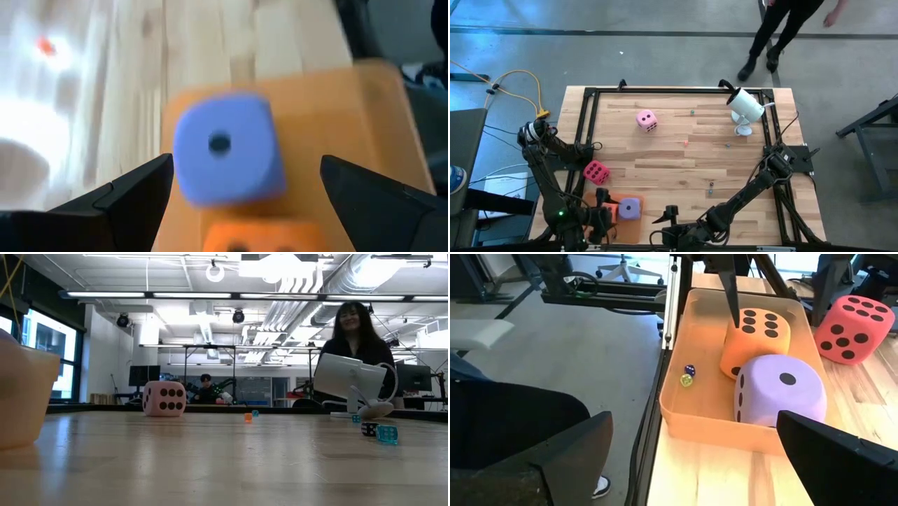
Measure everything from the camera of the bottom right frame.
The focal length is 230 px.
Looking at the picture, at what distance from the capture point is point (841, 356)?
359 millimetres

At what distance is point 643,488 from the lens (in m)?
0.238

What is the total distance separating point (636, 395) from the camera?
4.354ft

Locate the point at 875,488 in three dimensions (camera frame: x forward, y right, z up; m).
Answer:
(0.060, 0.053, -0.030)

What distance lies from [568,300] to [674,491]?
414 mm

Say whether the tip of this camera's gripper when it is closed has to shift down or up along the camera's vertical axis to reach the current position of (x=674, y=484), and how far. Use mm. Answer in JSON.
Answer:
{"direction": "down", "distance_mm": 96}

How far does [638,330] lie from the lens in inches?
68.24

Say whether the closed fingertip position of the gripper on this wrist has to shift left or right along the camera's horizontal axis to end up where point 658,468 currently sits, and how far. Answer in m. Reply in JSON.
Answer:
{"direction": "left", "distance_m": 0.034}

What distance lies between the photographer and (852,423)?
0.298m

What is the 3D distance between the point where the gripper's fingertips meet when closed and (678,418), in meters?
0.124

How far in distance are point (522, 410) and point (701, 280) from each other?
53.6cm

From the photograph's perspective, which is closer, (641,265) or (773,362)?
(773,362)

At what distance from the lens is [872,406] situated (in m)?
0.317

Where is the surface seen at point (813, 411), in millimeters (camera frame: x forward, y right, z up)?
(217, 131, -32)

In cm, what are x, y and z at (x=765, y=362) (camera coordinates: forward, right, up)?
(25.5, 9.8, 1.9)

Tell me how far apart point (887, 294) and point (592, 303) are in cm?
54.4

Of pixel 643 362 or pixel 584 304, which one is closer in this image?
pixel 584 304

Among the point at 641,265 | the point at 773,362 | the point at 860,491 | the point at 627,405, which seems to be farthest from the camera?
the point at 641,265

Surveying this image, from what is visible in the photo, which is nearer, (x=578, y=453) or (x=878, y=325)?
(x=578, y=453)

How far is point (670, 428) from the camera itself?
25.6 centimetres

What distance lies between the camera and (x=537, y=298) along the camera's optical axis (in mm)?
2016

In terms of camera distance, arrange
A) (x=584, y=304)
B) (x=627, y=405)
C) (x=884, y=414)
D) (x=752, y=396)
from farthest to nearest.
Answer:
1. (x=627, y=405)
2. (x=584, y=304)
3. (x=884, y=414)
4. (x=752, y=396)

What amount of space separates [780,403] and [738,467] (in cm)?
9.1

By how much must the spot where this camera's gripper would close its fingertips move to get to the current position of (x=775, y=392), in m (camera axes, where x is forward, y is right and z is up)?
(0.116, 0.087, 0.004)

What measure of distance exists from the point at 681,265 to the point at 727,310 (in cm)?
11.1

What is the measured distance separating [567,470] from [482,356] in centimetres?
195.5

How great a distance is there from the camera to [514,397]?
55.8 cm
